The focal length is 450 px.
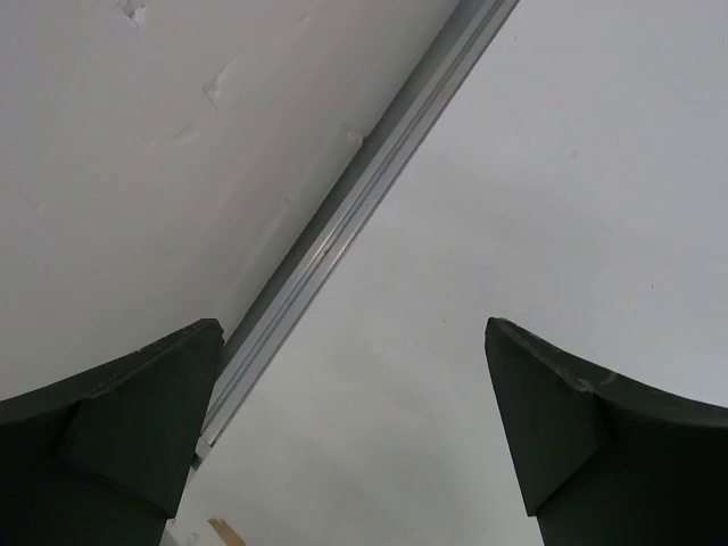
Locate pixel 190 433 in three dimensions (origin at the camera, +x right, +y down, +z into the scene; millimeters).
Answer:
(-50, 44, 126)

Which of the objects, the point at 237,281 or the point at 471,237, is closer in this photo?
the point at 471,237

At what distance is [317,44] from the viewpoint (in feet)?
1.078

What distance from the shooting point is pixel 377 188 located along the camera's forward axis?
34.0 centimetres

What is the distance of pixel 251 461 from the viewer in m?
0.276

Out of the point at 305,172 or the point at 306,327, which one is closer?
the point at 306,327

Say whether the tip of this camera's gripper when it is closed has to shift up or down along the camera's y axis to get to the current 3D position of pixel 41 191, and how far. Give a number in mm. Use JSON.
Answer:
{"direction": "up", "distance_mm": 61}

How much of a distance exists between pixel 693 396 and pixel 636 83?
0.666 ft

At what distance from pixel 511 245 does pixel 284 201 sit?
0.617ft

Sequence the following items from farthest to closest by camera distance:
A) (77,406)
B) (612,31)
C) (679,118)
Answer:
(612,31) > (679,118) > (77,406)

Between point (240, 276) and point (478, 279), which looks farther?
point (240, 276)

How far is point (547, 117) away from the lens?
304 millimetres

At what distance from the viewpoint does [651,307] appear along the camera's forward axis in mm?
235

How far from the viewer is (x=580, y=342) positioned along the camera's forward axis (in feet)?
0.787

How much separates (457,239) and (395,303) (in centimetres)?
5.8

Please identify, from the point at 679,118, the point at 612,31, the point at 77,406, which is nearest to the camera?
the point at 77,406

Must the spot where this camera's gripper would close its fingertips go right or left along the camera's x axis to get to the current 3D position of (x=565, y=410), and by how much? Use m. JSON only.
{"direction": "right", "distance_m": 0.046}

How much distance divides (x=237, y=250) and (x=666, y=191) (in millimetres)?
293

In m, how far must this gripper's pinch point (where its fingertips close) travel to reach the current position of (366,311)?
0.142

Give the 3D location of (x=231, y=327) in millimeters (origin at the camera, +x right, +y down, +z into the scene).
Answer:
(-114, 40, 374)

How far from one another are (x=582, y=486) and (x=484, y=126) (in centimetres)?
28.2

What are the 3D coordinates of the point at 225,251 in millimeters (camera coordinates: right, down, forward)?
(-109, -21, 343)

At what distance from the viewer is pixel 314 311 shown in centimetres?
30.5

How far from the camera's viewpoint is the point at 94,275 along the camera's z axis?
267 millimetres

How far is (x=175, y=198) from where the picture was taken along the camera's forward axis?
28.8 cm

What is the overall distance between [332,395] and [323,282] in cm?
7.9

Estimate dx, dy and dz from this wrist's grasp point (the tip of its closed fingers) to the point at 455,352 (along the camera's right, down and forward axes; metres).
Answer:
(0.058, 0.026, 0.112)
